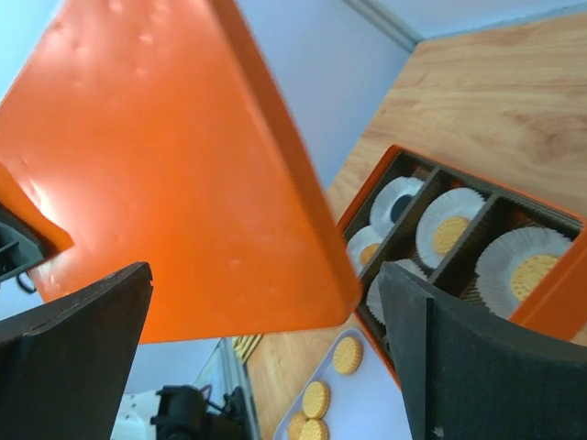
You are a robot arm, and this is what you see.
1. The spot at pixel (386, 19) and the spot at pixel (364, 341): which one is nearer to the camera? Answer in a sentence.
In the comparison between the spot at pixel (386, 19) and the spot at pixel (364, 341), the closer to the camera is the spot at pixel (364, 341).
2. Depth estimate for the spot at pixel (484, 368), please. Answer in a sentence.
The estimated depth of the spot at pixel (484, 368) from the camera is 2.9 inches.
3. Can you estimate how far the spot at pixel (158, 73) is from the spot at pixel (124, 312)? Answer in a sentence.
The spot at pixel (124, 312) and the spot at pixel (158, 73) are 4.3 inches apart.
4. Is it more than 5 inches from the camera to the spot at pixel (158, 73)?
yes
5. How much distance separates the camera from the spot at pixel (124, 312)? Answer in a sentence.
In this image, the depth of the spot at pixel (124, 312) is roughly 4.8 inches.
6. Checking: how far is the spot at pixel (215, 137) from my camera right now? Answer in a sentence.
The estimated depth of the spot at pixel (215, 137) from the camera is 6.8 inches.
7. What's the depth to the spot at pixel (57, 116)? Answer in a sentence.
By my estimate, the spot at pixel (57, 116) is 9.0 inches from the camera.
